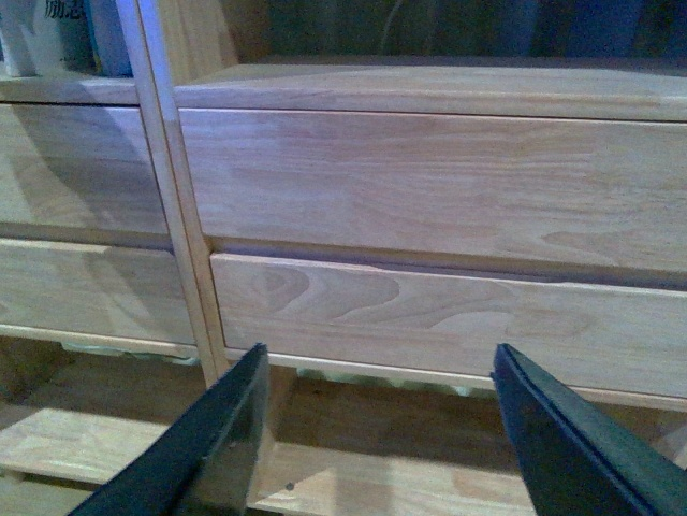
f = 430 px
How far is point (322, 174) located from point (360, 176)? Tell me briefly. A string stretched from point (322, 174) to point (360, 176) would measure 3.5 centimeters.
Answer this for the image: point (223, 354) closer to the camera than point (360, 176)? True or false? false
What's the straight distance from point (223, 354) over to point (605, 321)? Tell me briefly. The direct distance between point (223, 354) and point (605, 321) works out to 44.1 centimeters.
Which one is less deep in the scene, point (630, 165) or point (123, 429)? Tell me briefly. Between point (630, 165) and point (123, 429), the one that comes first in depth is point (630, 165).
